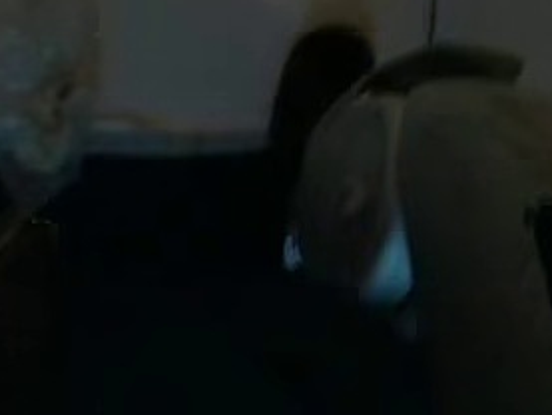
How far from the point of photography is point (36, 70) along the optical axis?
23.04 inches

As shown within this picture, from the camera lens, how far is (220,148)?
61.5 cm

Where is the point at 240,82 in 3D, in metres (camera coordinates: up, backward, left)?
(0.094, -0.606, 0.027)

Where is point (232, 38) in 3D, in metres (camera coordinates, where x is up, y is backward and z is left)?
(0.126, -0.598, 0.033)

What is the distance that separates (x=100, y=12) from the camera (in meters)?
0.582

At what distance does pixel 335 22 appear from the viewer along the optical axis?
0.604 metres

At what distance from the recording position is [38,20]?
22.78 inches

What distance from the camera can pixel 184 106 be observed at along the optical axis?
60.5 cm

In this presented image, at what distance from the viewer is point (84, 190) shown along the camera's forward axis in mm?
610

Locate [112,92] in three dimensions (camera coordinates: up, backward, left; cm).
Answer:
(8.5, -59.6, 12.2)

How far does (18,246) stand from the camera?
0.308ft

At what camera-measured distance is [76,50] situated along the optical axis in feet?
1.922

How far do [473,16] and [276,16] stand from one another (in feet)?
0.494
